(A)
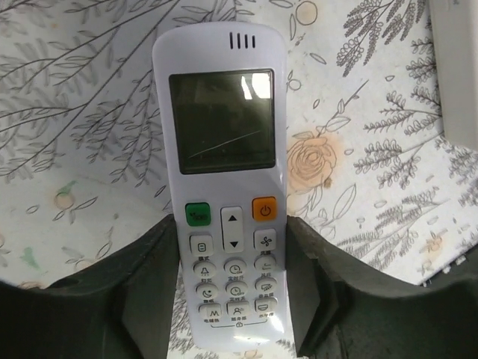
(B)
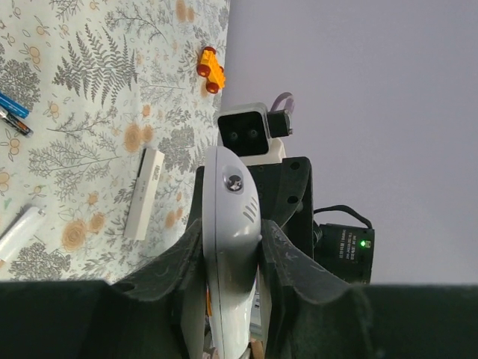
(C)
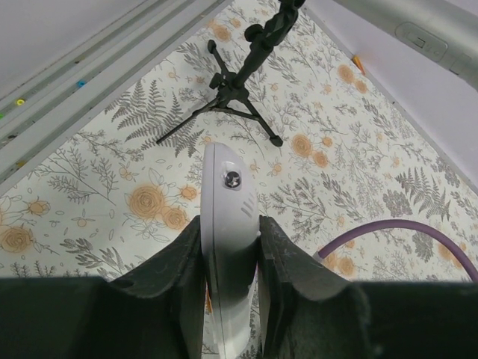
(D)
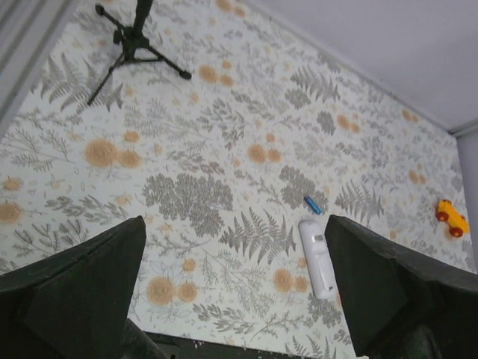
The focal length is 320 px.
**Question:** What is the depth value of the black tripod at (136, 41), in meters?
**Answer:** About 0.490 meters

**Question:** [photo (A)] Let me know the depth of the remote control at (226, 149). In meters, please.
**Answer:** About 0.118 meters

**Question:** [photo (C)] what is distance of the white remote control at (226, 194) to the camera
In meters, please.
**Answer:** About 0.110 meters

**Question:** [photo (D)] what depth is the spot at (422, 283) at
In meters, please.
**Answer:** About 0.074 meters

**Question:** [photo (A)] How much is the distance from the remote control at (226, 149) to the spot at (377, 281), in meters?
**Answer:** About 0.066 meters

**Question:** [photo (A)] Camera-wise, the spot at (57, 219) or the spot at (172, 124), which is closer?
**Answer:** The spot at (172, 124)

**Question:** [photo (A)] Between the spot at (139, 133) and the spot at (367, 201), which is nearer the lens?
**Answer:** The spot at (139, 133)

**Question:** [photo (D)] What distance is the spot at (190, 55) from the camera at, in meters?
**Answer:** About 0.623 meters

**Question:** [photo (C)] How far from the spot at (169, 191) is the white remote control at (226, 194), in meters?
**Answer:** About 0.320 meters

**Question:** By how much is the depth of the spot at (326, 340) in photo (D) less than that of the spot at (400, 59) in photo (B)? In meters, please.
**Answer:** 0.169 meters

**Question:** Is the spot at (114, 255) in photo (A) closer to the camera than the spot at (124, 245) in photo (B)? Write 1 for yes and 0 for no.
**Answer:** 1

